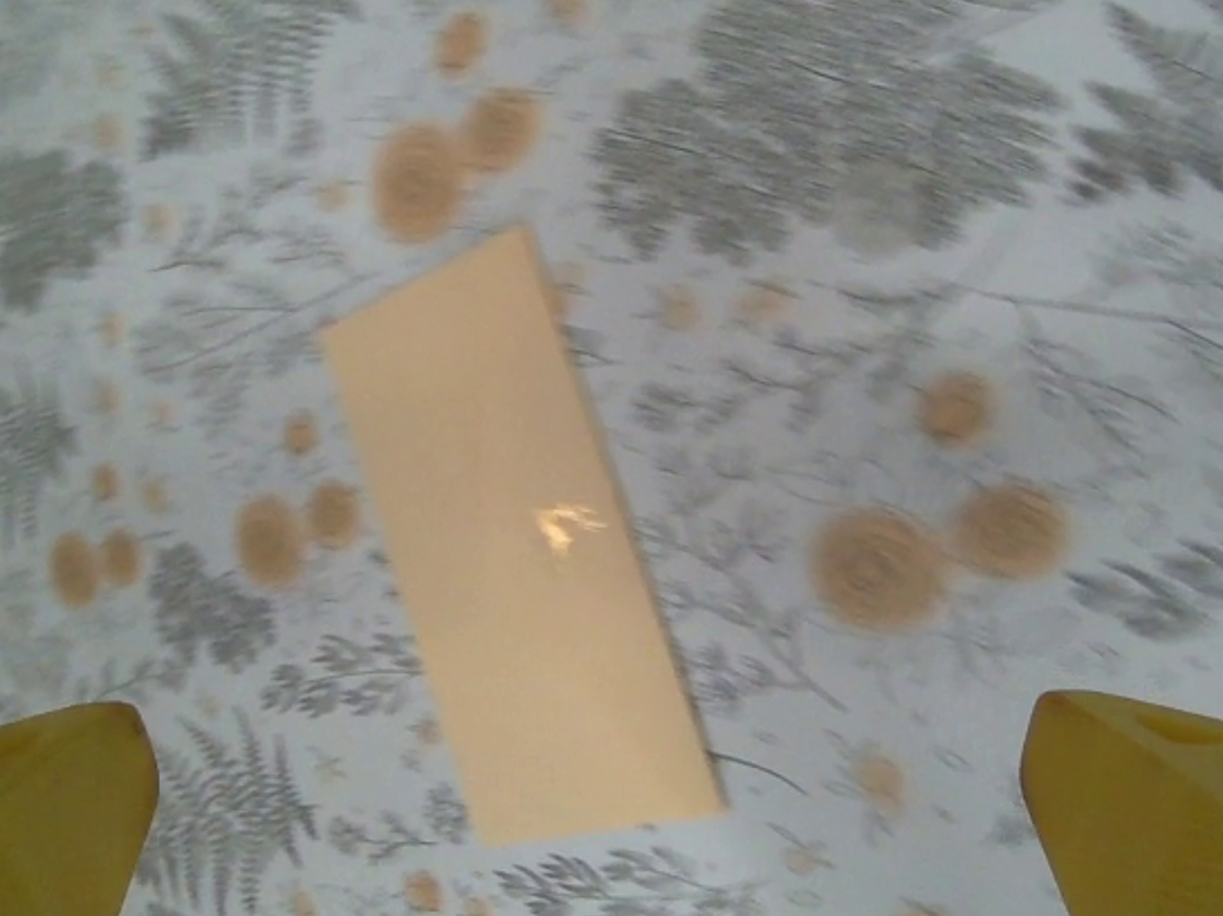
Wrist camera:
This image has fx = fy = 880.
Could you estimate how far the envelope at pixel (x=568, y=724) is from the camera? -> The depth is 12.8in.
